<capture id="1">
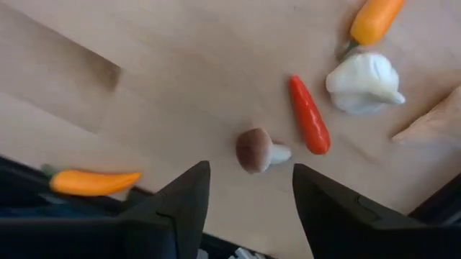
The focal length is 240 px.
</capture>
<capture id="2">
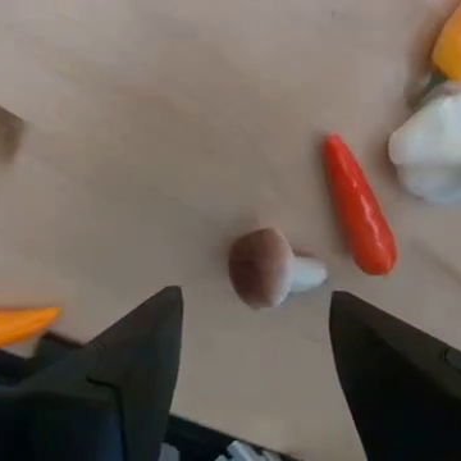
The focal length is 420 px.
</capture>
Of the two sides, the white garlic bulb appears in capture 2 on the right.
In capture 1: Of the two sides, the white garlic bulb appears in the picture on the right.
